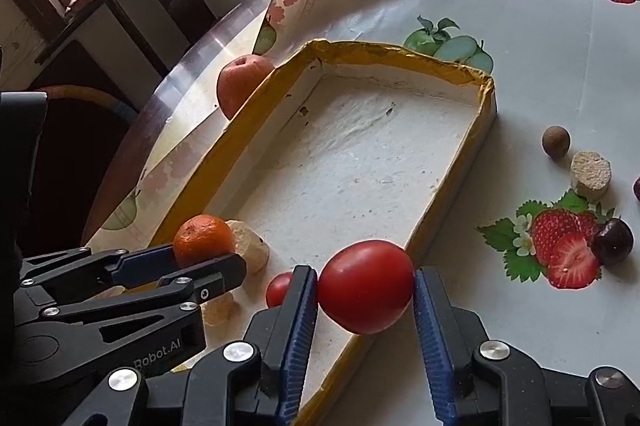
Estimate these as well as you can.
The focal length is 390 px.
### Considering the gripper fingers open to 1.4 cm, is the red tomato near column 364, row 284 narrow enough to fit between them?
A: No
B: Yes
A: No

### Which way, left or right, should the red tomato near column 364, row 284 be dragged across the image to reach the cherry?
A: left
B: right
B: right

### With the cherry as the fixed target, is the pale slice moved down or up in the image?
A: down
B: up
A: down

### Consider the pale slice. Is the red tomato near column 364, row 284 to its right or its left in the image?
A: left
B: right
A: left

### Is the red tomato near column 364, row 284 positioned on the right or on the left of the brown longan, as seen in the image?
A: left
B: right
A: left

### Seen from the camera, does the pale slice have to move closer or farther to get over to the red tomato near column 364, row 284?
A: farther
B: closer
B: closer

### Taking the red tomato near column 364, row 284 as the reference, is the cherry farther or closer from the camera's point of view?
A: closer
B: farther
B: farther

### quick depth q: does the brown longan need to go farther from the cam or closer to the cam to get to the red tomato near column 364, row 284?
A: farther
B: closer
B: closer

